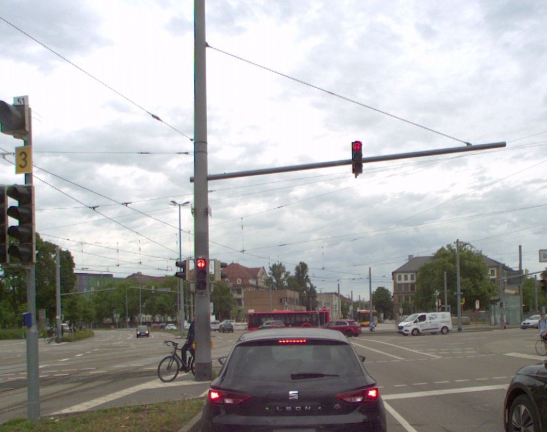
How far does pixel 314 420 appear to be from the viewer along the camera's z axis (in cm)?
393

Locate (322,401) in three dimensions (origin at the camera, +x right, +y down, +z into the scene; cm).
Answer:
(42, 155, 402)

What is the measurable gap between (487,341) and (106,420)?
93.8 ft

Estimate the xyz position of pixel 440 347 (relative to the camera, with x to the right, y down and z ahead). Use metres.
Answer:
(9.01, 6.92, 25.64)

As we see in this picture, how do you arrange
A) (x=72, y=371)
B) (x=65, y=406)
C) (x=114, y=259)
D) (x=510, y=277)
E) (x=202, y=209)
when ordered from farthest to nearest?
(x=510, y=277) > (x=114, y=259) > (x=72, y=371) > (x=202, y=209) > (x=65, y=406)

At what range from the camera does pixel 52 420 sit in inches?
291

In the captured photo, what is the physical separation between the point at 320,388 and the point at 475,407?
529cm

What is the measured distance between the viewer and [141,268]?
113 ft

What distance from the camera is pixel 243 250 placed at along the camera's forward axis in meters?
28.5

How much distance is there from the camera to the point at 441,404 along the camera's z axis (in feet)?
27.5

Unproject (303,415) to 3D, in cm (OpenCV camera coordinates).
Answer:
(26, 166, 399)

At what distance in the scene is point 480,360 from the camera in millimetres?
18403

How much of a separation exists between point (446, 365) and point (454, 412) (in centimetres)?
966

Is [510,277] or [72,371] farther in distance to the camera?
[510,277]

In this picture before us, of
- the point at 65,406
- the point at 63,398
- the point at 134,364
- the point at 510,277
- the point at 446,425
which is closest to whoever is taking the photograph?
the point at 446,425

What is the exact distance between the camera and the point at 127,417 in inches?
284

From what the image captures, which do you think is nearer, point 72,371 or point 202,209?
point 202,209

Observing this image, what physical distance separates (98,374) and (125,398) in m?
6.61

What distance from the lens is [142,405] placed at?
27.0ft

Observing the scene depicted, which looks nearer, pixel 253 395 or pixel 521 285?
pixel 253 395

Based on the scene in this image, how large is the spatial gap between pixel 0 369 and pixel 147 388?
37.7 ft

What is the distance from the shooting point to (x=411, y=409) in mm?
7947

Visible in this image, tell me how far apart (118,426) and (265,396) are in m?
3.50
